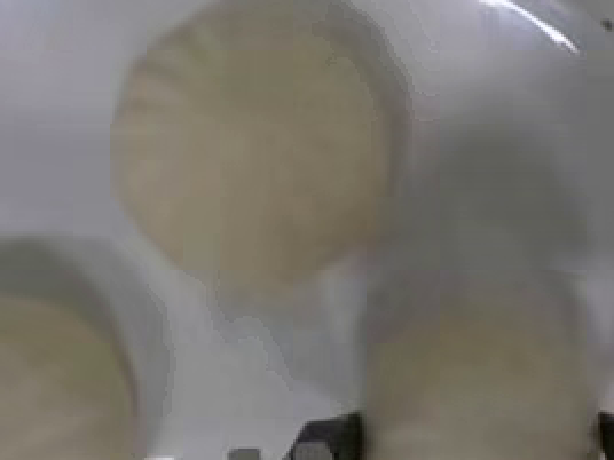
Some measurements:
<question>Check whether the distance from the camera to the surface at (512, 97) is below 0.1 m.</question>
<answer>No.</answer>
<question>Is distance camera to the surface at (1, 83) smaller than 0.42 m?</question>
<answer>Yes.</answer>
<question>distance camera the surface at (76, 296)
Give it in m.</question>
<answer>Roughly 0.244 m.</answer>
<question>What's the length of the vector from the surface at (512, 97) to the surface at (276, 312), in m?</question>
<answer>Roughly 0.102 m.</answer>
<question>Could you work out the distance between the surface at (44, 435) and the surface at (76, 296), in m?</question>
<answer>Roughly 0.042 m.</answer>
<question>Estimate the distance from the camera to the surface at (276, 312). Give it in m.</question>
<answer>Roughly 0.243 m.</answer>
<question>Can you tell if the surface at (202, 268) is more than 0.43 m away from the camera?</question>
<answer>No.</answer>
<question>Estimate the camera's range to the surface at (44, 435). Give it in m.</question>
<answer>Roughly 0.226 m.</answer>
